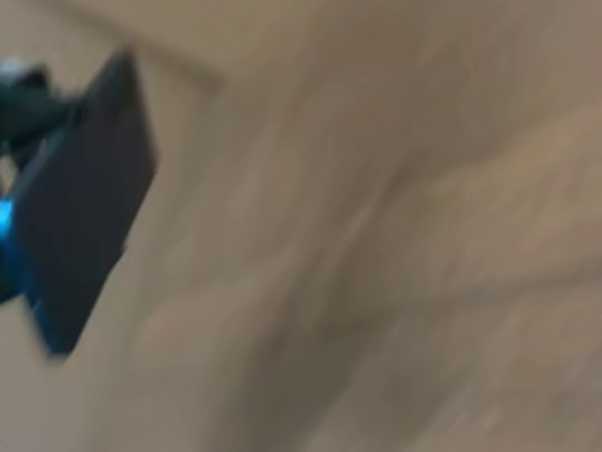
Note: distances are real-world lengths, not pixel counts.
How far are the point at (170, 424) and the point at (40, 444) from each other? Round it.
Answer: 15 in
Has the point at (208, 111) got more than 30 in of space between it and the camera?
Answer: yep
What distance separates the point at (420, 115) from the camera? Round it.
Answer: 17 in
